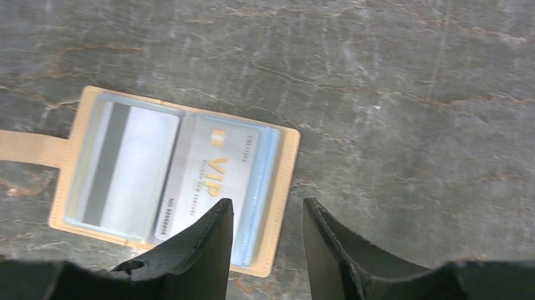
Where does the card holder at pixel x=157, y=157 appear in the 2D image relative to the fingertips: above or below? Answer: above
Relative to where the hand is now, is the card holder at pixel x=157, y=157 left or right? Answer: left
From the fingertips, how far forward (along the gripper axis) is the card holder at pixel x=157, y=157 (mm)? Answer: approximately 63 millimetres
